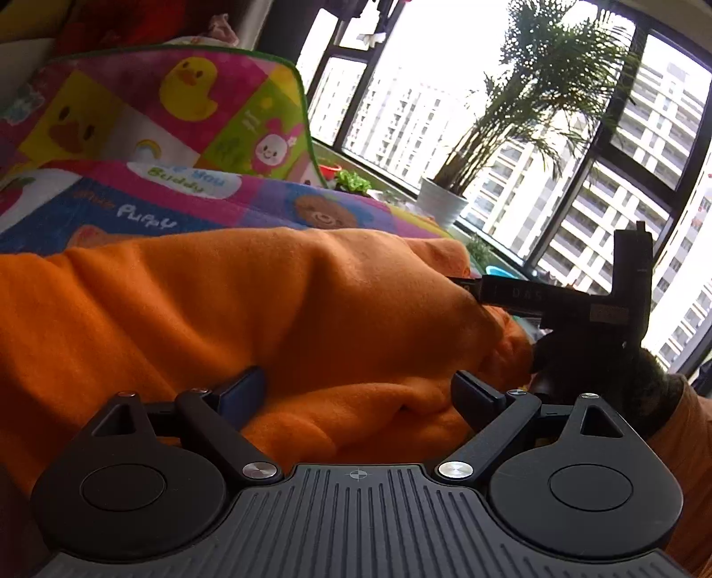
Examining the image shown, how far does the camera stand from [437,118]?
2.225m

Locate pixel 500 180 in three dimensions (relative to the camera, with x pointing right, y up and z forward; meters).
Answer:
(0.951, 0.760, 1.972)

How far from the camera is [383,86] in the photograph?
245.2 centimetres

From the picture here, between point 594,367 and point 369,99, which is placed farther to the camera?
point 369,99

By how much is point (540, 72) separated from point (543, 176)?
0.673 metres

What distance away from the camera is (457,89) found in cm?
203.9

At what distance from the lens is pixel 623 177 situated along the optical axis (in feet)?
4.684

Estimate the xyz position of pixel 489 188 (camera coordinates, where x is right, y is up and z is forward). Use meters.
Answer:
(0.892, 0.718, 2.040)

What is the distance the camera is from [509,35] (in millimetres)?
1479

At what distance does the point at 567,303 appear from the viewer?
0.197m

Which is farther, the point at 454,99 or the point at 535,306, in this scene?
the point at 454,99

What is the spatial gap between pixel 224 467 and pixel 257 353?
6.5 cm

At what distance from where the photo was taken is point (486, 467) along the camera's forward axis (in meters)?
0.062

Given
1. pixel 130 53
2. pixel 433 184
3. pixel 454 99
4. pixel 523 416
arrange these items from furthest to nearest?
pixel 454 99
pixel 433 184
pixel 130 53
pixel 523 416

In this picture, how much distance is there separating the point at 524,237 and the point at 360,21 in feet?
7.977

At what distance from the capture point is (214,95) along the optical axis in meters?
0.478

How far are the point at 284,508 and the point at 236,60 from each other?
2.141 feet

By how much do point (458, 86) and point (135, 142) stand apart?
2325mm

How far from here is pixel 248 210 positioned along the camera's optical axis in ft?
1.118

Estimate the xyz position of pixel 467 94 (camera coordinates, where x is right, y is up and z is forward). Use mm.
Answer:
(785, 1420, 1958)

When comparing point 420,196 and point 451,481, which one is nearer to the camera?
point 451,481

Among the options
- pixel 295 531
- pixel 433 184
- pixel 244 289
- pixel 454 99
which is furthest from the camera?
pixel 454 99

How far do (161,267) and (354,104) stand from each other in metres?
3.050
